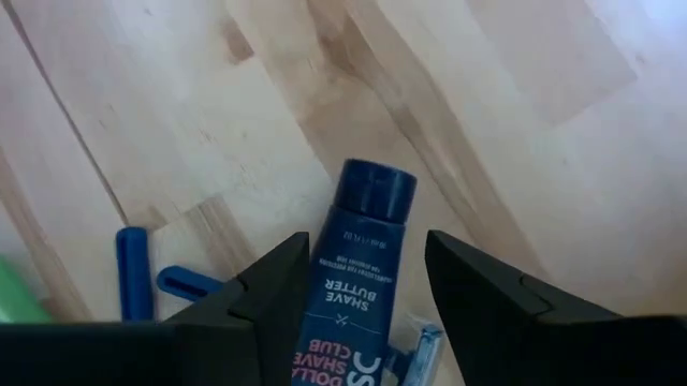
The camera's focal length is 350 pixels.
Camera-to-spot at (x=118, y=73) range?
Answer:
Approx. 15.3 cm.
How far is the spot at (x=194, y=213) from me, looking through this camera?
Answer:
Approx. 14.8 cm.
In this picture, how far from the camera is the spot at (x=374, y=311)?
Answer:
Approx. 11.5 cm.
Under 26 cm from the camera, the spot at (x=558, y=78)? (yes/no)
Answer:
Yes.
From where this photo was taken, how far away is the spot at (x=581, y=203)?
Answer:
Approx. 14.0 cm.
